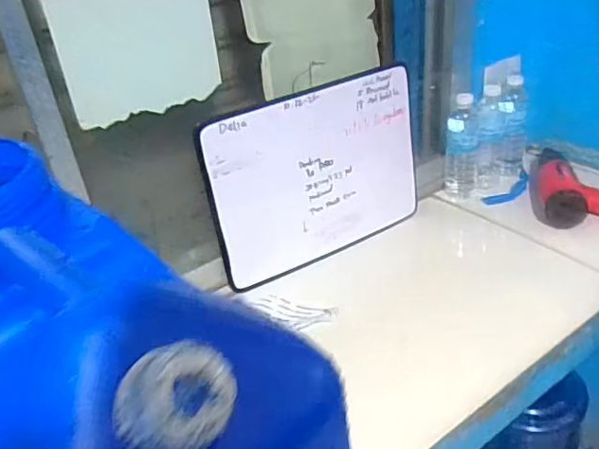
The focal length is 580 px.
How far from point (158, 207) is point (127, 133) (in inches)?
4.57

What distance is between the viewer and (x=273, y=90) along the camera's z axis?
0.864 metres

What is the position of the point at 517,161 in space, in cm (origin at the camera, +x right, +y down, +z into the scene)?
(44.7, -12.9, 116.1)

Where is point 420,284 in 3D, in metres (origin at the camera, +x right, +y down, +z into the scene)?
(0.263, 0.131, 1.244)

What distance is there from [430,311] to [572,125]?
48.8 centimetres

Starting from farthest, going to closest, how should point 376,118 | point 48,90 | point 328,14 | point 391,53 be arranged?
1. point 391,53
2. point 376,118
3. point 328,14
4. point 48,90

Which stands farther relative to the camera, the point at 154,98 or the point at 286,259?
the point at 286,259

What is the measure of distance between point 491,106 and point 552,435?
75.7 centimetres

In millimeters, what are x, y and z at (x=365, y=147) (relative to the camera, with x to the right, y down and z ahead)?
(113, -132, 979)

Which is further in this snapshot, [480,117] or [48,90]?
[480,117]

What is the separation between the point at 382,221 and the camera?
3.465ft

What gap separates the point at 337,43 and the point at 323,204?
260 millimetres

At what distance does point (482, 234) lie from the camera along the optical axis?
3.917 feet

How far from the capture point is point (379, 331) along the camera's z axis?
1.262 metres

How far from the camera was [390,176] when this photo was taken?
1.028 meters

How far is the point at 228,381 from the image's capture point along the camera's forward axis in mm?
200

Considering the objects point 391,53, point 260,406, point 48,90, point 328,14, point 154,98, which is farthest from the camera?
point 391,53

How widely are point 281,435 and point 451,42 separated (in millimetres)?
936

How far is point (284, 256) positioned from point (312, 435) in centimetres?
71.4

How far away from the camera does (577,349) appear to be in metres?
0.816

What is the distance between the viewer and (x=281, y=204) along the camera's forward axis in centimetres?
92.7

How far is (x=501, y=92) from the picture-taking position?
3.569 ft

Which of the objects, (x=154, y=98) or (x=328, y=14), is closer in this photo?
(x=154, y=98)
